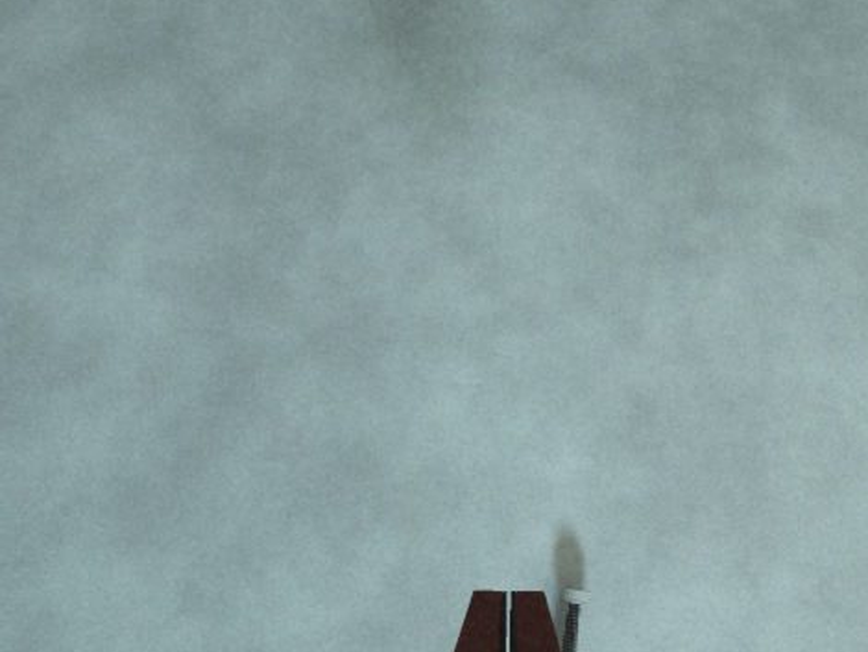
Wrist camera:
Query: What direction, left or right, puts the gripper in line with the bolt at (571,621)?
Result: right
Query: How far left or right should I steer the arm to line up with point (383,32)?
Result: left by 2.6 in
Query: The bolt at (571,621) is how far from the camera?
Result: around 9.1 in
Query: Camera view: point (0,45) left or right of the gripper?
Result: left
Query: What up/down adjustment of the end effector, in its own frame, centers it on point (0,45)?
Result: up by 8.0 in
